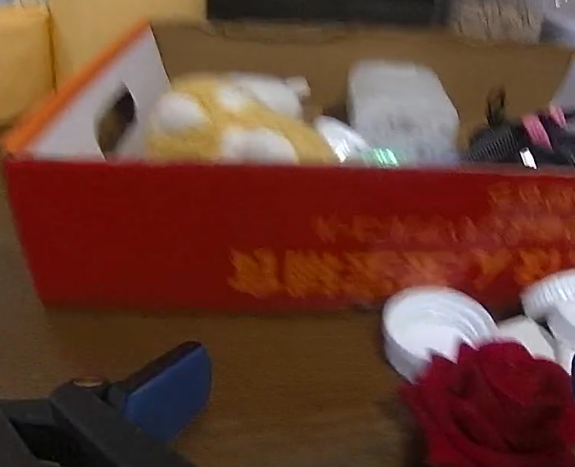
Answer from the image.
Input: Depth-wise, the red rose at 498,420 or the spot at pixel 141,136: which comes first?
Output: the red rose at 498,420
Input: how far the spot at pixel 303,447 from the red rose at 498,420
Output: about 6.3 cm
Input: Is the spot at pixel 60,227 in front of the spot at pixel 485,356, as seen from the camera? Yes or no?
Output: no
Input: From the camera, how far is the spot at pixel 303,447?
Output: about 17.4 cm
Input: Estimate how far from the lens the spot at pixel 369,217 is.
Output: about 19.7 cm
